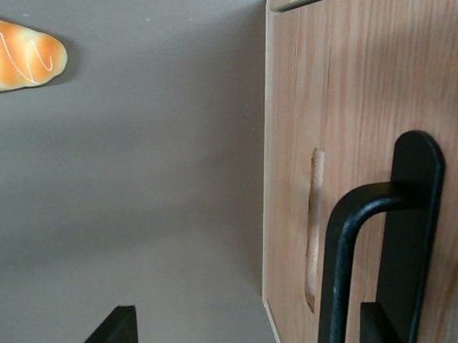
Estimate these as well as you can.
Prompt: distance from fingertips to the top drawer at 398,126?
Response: 9.5 centimetres from the fingertips.

